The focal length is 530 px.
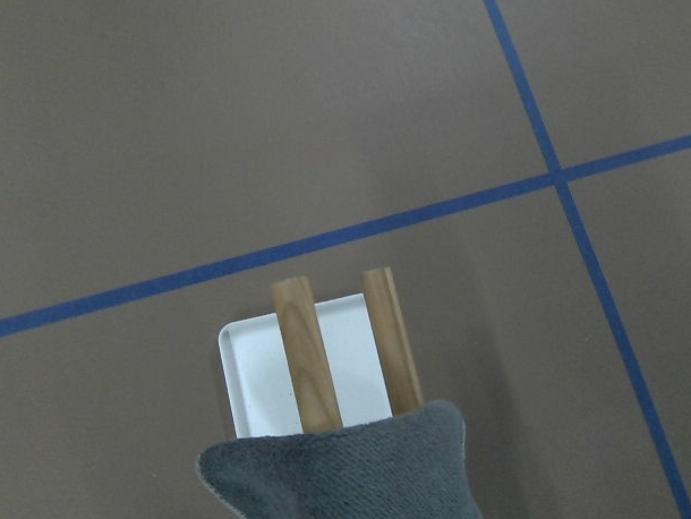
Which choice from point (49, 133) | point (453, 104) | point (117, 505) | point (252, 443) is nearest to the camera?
point (252, 443)

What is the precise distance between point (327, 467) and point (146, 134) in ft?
0.830

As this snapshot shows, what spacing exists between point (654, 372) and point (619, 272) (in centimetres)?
7.2

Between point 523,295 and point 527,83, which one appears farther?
point 527,83

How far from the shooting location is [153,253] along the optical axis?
0.323 metres

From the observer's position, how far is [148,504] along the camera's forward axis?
0.964 feet

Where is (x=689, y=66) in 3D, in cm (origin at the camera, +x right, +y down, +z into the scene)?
(27.3, -15.4, 42.0)

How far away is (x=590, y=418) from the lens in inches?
13.65

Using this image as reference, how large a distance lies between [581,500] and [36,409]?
334mm

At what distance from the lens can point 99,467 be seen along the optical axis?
11.56 inches

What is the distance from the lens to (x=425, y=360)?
33.6cm

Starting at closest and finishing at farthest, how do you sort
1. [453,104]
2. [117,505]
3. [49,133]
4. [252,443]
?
[252,443] → [117,505] → [49,133] → [453,104]

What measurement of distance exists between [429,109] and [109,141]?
215mm

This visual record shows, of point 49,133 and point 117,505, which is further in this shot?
point 49,133

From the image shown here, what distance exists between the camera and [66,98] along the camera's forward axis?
0.333 m

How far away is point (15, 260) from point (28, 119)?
90 millimetres

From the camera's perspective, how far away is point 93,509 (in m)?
0.289

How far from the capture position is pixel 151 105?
341mm

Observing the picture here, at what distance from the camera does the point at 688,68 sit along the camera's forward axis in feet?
1.375

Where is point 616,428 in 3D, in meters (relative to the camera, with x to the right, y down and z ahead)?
(0.179, 0.112, 0.348)

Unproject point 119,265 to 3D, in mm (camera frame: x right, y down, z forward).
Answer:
(-137, 4, 318)

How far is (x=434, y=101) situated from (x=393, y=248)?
0.113 m
